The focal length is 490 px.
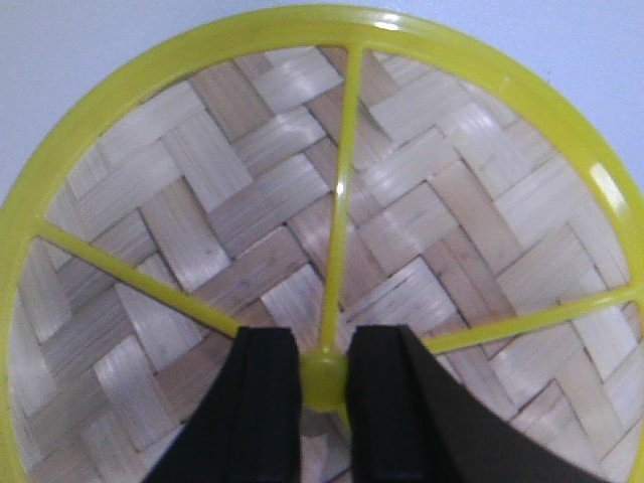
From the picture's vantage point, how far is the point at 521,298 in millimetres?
150

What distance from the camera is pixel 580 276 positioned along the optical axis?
0.157 meters

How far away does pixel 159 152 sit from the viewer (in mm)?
155

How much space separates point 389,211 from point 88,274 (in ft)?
0.297

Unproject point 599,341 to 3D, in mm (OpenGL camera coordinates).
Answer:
(86, -34, -153)

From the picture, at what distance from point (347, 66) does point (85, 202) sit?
0.308 feet

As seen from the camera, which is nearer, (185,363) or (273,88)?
(185,363)

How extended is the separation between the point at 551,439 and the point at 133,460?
0.115 metres

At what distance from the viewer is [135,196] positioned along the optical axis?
15.0 centimetres

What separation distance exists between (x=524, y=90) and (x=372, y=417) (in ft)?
0.437

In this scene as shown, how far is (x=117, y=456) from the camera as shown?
0.130 metres

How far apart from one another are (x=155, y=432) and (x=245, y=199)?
68mm

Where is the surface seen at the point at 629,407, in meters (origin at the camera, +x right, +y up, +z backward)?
(0.094, -0.054, -0.151)

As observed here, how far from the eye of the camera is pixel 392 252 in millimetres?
148

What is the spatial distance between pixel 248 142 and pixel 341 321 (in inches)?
2.44

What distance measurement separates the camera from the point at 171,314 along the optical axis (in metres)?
0.139

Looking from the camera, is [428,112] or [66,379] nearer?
[66,379]

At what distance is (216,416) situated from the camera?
3.23 inches

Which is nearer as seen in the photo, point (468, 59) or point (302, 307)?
point (302, 307)

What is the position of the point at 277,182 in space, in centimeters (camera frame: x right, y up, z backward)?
(-1.3, 1.4, -15.0)

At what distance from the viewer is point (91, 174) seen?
0.154 m
